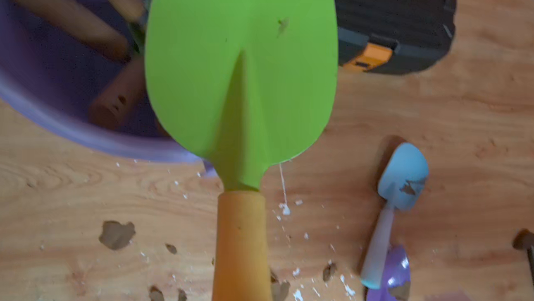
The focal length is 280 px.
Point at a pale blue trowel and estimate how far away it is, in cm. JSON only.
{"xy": [403, 180], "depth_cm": 40.8}
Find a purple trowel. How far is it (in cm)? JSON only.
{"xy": [386, 299], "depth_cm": 40.0}
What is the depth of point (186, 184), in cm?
31.9
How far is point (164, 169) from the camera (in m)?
0.312
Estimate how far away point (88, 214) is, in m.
0.288
